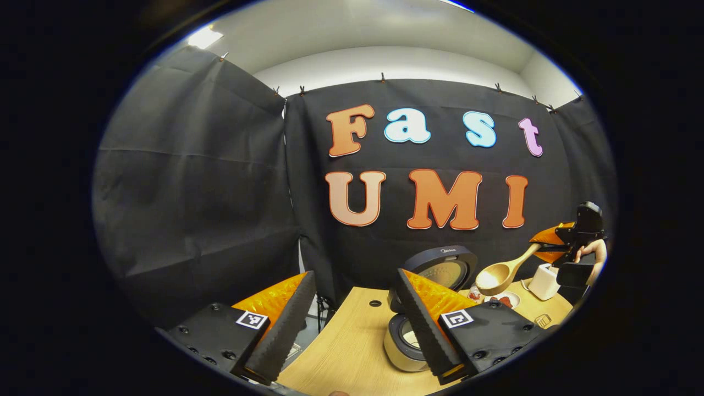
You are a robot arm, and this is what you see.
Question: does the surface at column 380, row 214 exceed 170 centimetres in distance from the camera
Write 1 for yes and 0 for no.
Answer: 0

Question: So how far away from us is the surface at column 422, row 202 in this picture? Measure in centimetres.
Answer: 74.7 centimetres.

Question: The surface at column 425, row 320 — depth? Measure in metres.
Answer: 0.068 metres.

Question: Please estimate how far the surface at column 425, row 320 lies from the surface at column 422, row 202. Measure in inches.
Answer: 28.9 inches.

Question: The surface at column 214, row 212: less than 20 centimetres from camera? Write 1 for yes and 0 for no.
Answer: 0

